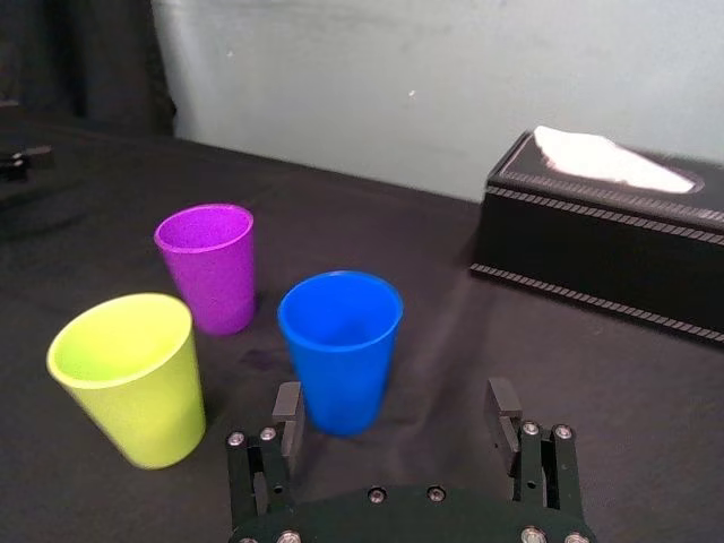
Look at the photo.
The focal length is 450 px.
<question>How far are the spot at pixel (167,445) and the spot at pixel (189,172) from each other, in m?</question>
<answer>0.433 m.</answer>
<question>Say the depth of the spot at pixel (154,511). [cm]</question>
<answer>22.8 cm.</answer>
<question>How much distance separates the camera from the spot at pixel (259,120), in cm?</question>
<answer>94.8 cm.</answer>
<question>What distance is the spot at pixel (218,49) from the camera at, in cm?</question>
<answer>90.2 cm.</answer>
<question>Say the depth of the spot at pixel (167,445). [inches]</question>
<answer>9.3 in.</answer>
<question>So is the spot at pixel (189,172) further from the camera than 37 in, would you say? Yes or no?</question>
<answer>No.</answer>
